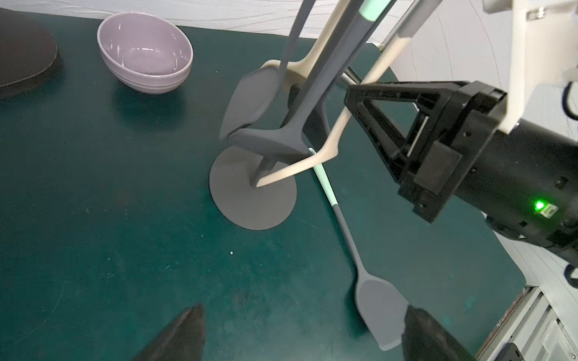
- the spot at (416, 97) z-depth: 16.1 cm
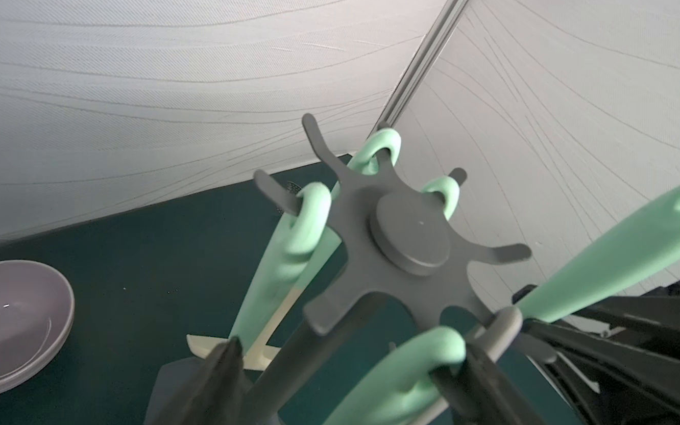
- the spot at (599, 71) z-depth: 50.0 cm
